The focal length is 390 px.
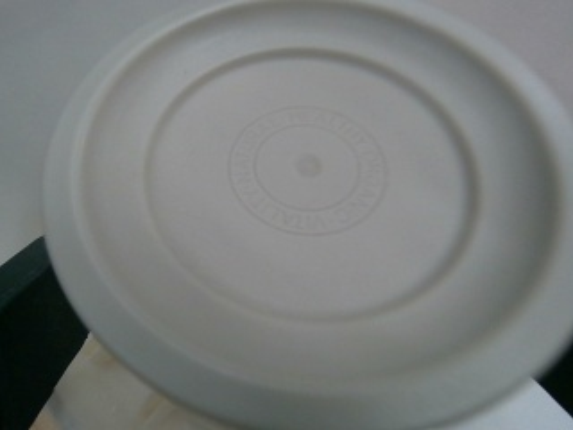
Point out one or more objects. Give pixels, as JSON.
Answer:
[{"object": "lid", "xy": [319, 215]}]

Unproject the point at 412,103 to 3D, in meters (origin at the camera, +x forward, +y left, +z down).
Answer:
(0.069, -0.021, -0.019)

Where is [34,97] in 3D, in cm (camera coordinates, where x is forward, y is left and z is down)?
(9.0, 6.2, -2.9)

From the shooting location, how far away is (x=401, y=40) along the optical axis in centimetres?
7.2

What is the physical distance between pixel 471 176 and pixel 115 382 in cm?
12.0

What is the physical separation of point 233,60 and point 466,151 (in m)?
0.04

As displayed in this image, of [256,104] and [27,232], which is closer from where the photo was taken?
[256,104]

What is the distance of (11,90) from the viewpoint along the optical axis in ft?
0.28

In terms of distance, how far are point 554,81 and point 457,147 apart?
0.226ft

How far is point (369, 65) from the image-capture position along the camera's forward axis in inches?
2.84

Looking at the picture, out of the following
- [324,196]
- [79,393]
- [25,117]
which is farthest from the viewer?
[79,393]

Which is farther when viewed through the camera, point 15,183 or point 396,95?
point 15,183

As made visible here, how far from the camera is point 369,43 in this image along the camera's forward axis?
0.07 metres

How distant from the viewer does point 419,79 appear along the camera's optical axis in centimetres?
7.0

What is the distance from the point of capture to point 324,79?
7.1 centimetres

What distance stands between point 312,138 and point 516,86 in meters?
0.03

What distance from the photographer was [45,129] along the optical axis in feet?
0.32

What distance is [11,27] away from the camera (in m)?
0.08
